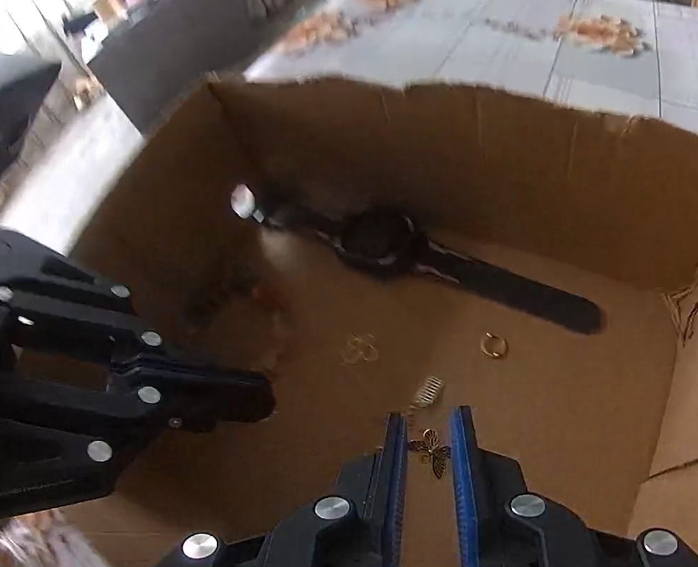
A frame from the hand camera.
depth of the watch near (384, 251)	25.4 centimetres
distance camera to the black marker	can't see any black marker
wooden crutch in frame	no
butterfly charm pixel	(434, 453)
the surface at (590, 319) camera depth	20.7 centimetres
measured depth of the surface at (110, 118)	169.1 centimetres
